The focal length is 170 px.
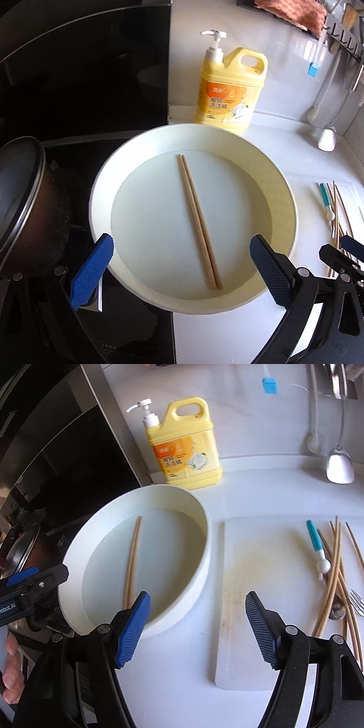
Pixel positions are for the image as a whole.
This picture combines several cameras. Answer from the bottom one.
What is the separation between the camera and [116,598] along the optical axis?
0.853ft

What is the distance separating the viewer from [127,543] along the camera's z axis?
1.078ft

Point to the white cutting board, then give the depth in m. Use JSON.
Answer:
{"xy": [267, 565], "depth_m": 0.226}

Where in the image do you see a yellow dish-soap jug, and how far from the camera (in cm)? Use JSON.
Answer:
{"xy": [187, 448], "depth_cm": 31.9}

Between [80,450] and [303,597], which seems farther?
[80,450]

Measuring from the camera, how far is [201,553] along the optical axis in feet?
0.858

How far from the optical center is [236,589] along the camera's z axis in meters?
0.222

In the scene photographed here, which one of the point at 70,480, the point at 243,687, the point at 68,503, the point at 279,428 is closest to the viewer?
the point at 243,687

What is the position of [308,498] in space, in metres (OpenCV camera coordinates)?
(0.269, -0.109, 0.288)

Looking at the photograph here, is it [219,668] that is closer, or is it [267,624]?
[267,624]

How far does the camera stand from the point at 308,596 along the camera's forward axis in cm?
17.8

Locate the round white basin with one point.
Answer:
(205, 543)

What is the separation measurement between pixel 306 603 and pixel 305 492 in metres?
0.260

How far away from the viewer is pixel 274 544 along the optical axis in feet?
0.796

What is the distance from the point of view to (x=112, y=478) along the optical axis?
1.320ft

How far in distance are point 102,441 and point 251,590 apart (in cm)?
42.4

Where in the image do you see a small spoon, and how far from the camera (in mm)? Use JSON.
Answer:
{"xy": [337, 610], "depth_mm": 140}

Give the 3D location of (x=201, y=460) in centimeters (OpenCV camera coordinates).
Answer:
(3.9, -18.8, 34.2)

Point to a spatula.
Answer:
(340, 465)

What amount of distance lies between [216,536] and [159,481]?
0.924 ft

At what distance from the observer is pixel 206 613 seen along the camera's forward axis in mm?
224

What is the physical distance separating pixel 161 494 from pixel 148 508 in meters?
0.051
